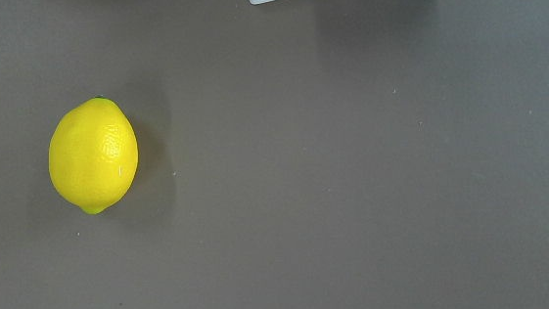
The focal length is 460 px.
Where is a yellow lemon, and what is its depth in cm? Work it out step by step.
Position in the image: (94, 154)
Edge pixels: (65, 115), (121, 198)
Span in the image = √((121 − 65)² + (198 − 115)²) = 100 px
Real span ≈ 7.7 cm
Depth = focal length × real span ÷ span in the image = 460 × 7.7 ÷ 100 = 35.4 cm
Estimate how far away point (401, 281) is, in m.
0.365
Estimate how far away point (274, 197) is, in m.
0.382
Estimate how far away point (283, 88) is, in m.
0.394
